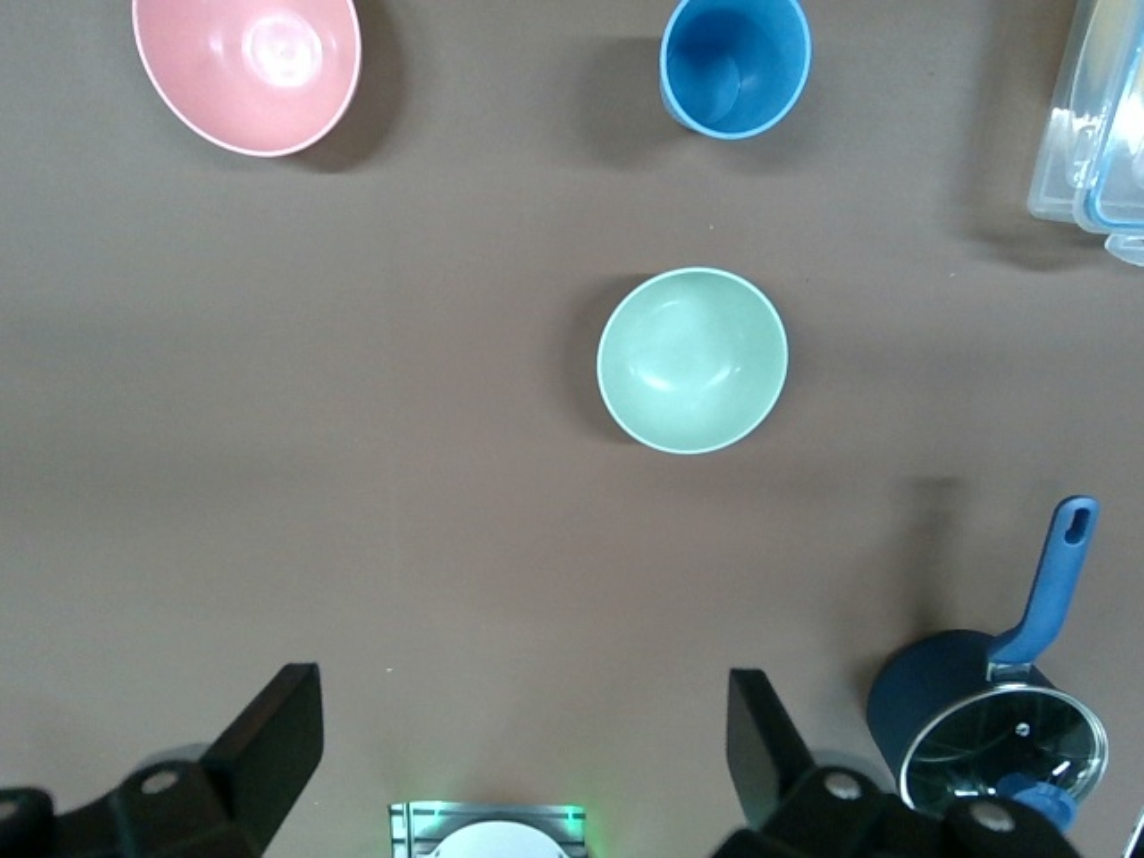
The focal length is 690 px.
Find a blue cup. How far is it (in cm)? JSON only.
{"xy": [733, 54], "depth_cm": 46.4}
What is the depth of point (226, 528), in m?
0.585
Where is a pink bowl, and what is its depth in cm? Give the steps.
Pixel: (256, 72)
Edges: (151, 78), (356, 78)
Span in pixels = 356 − 151 = 205 px
True span ≈ 12.6 cm
Distance = focal length × true span ÷ span in pixels = 690 × 12.6 ÷ 205 = 42.4 cm
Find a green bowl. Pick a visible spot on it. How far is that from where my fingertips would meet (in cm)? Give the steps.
Where the fingertips would meet: pixel (531, 684), depth ≈ 16.4 cm
Green bowl: pixel (692, 347), depth ≈ 53.7 cm
Forward = object depth − fingertip depth = 53.7 − 16.4 = 37.3 cm
Right of the fingertips ≈ 10.1 cm
Down from the fingertips ≈ -12.5 cm
Total distance = √(forward² + right² + down²) = √(37.3² + 10.1² + (-12.5)²) = 40.6 cm
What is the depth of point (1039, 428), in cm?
56.9
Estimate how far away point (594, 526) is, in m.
0.592
